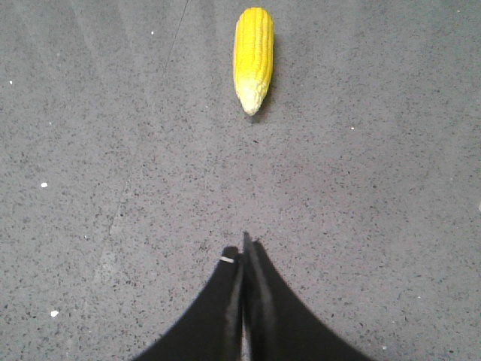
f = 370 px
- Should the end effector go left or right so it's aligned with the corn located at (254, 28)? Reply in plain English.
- My answer: right.
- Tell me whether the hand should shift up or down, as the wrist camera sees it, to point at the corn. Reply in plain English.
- The answer is up.
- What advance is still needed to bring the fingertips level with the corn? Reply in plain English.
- 0.389 meters along the approach axis.
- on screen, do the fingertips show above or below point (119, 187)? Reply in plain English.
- In the photo, the fingertips are below point (119, 187).
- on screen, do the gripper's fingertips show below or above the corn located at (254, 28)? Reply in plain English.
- The gripper's fingertips appear below the corn located at (254, 28) in the image.
